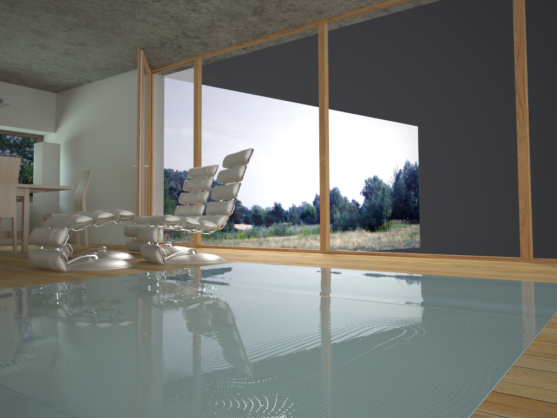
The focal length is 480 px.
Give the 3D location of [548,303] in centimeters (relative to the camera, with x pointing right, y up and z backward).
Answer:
(113, -45, -201)

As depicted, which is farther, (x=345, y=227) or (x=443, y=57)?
(x=345, y=227)

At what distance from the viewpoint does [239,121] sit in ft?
18.9

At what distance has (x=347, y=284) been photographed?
8.61 feet

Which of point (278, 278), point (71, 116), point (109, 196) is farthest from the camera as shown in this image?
point (71, 116)

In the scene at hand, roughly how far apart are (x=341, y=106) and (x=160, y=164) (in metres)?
3.10

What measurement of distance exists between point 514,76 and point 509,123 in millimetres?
390

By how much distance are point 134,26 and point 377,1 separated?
2.58 meters

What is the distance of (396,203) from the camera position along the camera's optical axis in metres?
4.53

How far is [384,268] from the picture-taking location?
348cm

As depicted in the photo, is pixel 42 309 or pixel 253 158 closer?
pixel 42 309

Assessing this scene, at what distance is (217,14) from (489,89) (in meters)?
2.73

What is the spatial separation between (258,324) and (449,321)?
0.66 meters

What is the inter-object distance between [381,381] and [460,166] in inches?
137

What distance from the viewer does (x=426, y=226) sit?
436cm

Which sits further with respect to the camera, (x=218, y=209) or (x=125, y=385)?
(x=218, y=209)

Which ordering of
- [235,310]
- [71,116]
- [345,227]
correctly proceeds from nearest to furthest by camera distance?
[235,310] < [345,227] < [71,116]

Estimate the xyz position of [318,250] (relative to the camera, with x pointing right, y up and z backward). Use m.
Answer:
(0.41, -0.58, -5.00)

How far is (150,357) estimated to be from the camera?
4.11 feet

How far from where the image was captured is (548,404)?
0.93 metres

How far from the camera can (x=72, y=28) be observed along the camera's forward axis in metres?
5.26

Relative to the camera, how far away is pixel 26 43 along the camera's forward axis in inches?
225

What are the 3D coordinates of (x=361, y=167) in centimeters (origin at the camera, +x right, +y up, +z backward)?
(82, 26, -476)
